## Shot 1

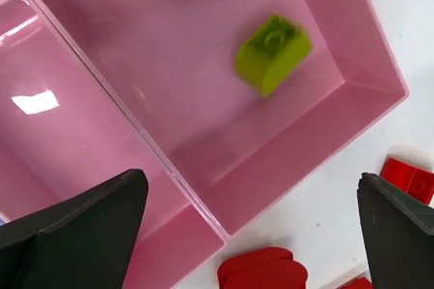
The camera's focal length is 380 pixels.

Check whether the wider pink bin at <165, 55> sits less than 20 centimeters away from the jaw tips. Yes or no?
yes
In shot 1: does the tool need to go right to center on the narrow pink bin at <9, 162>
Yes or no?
no
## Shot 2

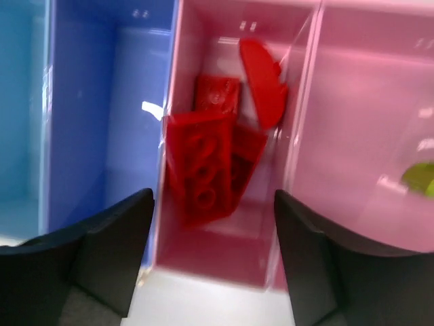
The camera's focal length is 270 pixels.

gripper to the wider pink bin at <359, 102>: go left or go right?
right
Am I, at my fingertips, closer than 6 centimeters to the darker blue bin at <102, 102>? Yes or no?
no
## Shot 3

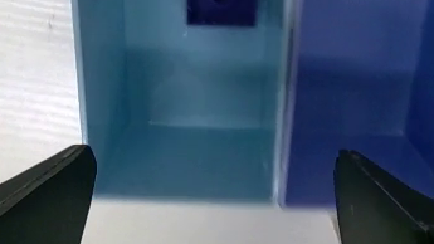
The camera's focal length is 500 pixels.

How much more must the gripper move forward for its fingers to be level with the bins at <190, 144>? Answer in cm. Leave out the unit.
5.3
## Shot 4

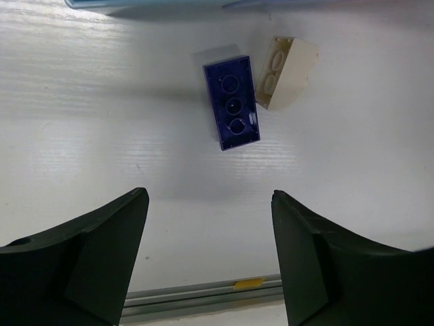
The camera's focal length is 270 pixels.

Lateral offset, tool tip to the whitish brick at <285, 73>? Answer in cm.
right: 4.9
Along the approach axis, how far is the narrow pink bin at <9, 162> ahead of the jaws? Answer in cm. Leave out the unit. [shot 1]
4.4
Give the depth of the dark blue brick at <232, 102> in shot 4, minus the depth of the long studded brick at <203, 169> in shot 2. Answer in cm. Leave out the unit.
3.2
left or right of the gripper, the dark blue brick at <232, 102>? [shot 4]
right
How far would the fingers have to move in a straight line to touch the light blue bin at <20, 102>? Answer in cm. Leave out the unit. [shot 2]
19.2
